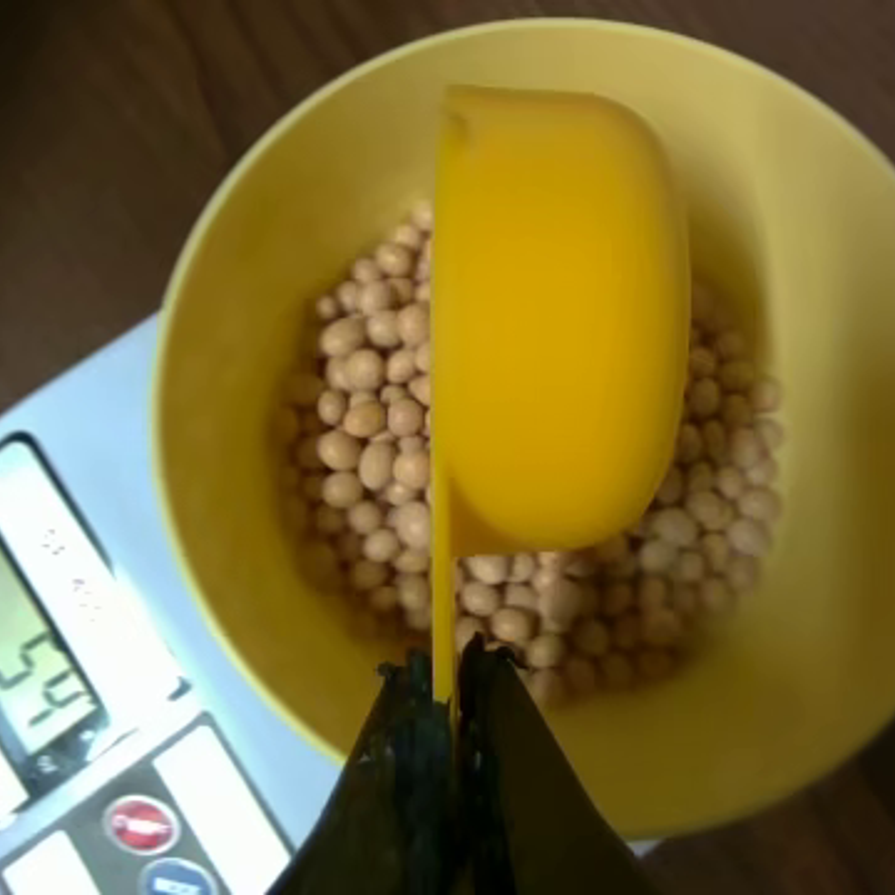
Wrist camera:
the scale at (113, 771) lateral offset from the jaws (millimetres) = 65 to the left
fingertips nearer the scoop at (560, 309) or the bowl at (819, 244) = scoop
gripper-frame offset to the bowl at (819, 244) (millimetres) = 61 to the right, 47 up, 57 forward
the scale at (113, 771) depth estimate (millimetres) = 164
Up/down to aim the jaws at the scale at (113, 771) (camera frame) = down
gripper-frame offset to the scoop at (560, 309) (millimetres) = 15 to the right, 47 up, 19 forward
